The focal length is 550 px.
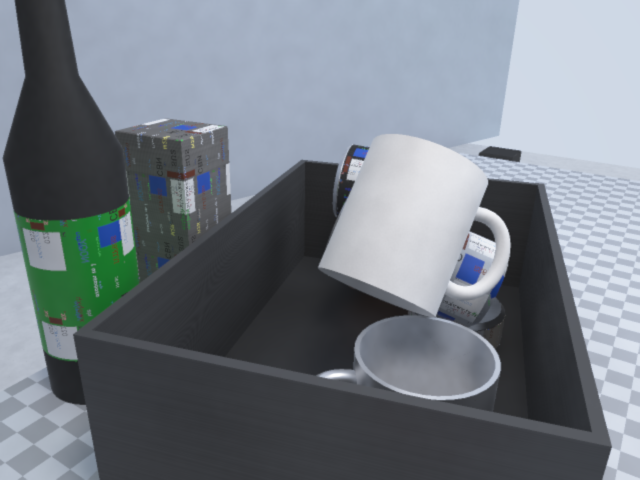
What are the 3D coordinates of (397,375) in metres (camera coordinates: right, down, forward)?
(0.056, 0.098, 0.398)

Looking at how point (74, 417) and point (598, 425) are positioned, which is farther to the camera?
point (74, 417)

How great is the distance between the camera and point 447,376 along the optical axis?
0.389 metres

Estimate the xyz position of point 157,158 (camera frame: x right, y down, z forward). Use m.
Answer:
(-0.132, -0.066, 0.446)

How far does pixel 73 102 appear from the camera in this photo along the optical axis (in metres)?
0.352

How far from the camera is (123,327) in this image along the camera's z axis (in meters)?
0.322

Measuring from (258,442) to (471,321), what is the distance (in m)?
0.214

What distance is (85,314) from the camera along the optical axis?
38.8 cm

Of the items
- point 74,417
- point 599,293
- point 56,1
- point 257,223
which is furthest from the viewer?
point 599,293

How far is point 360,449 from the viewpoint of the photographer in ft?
0.860

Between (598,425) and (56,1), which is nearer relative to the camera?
(598,425)

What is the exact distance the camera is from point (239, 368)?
0.266 m

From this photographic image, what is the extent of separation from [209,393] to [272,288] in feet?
0.958

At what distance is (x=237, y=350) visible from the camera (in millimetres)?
481

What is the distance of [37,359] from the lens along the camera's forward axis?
5.866 feet

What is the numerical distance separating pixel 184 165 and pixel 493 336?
0.296 meters

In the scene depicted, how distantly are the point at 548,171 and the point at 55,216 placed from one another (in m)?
0.926

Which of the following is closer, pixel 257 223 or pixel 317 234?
pixel 257 223

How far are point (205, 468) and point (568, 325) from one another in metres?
0.216

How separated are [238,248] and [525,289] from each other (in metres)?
0.282

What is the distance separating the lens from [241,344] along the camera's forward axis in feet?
1.605

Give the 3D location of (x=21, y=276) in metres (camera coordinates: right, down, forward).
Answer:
(-1.259, 0.154, 2.318)

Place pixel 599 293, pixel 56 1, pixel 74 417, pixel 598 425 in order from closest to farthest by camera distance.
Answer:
pixel 598 425
pixel 56 1
pixel 74 417
pixel 599 293
